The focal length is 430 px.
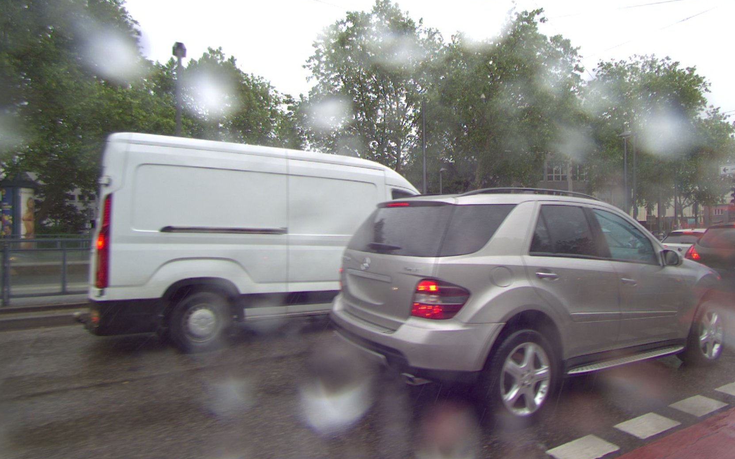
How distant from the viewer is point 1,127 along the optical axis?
2532cm

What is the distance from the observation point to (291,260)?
564cm

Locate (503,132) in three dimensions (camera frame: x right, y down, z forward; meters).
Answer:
(11.01, -7.55, 34.58)

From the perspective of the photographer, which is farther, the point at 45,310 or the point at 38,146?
the point at 38,146

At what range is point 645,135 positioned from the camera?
46.6m

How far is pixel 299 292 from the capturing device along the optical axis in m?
5.70

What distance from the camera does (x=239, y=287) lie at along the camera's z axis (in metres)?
5.34

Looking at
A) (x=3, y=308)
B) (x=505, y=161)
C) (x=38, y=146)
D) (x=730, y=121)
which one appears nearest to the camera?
(x=3, y=308)

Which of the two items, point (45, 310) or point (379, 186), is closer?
point (379, 186)

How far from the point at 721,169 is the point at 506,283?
73.9ft

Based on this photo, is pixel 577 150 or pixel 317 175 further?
pixel 577 150

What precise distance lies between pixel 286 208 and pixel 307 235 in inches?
17.0

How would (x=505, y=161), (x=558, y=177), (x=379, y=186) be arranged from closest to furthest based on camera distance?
(x=379, y=186), (x=505, y=161), (x=558, y=177)

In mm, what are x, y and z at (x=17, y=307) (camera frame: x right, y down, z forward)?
(-5364, 1148, 6977)

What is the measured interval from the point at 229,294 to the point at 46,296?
4.01 meters

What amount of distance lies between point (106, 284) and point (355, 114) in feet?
11.5

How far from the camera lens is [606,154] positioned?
47.3 m

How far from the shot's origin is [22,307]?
700cm

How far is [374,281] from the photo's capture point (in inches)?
139

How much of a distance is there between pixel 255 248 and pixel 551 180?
210 ft

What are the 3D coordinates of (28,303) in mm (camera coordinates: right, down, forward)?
(-5392, 1131, 7219)

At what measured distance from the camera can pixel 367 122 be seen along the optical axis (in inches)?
236

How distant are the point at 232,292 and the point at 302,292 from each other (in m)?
0.88
